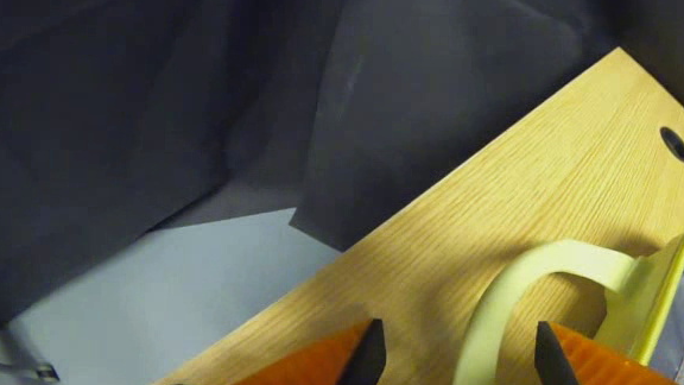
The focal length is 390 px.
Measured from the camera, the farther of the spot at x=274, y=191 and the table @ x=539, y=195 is the spot at x=274, y=191.
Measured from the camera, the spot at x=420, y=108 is 60.7 centimeters away.
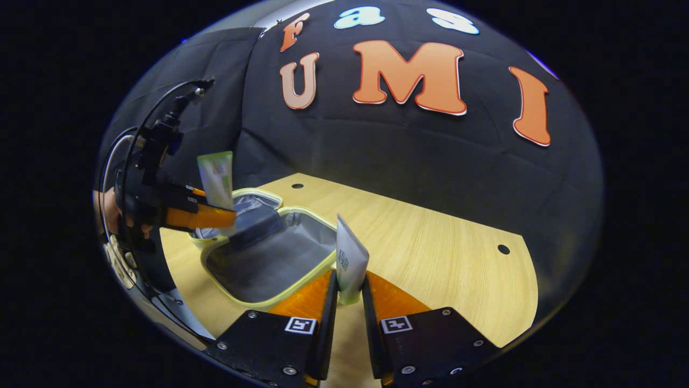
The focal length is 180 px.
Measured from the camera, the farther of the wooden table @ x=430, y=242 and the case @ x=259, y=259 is the wooden table.
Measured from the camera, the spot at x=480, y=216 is 49.5 centimeters away.
